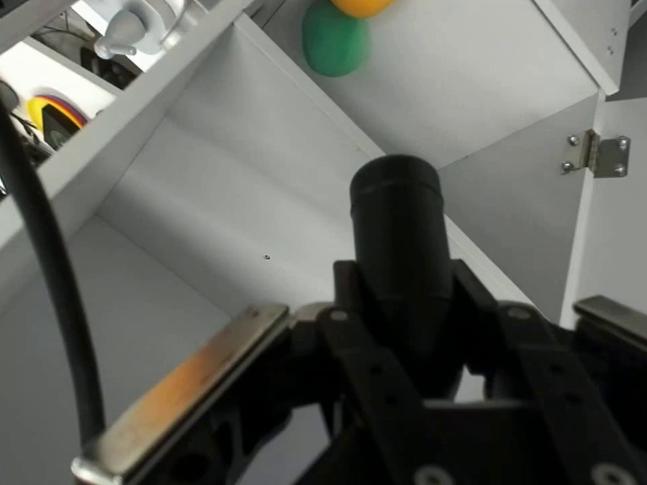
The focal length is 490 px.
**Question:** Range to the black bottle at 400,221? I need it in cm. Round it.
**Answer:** 15 cm

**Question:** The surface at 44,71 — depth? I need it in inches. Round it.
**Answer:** 41 in

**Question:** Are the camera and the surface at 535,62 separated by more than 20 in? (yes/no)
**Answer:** no

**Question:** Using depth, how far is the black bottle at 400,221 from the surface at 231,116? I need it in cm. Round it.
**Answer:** 15 cm

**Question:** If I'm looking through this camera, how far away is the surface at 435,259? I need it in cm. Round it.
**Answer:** 14 cm

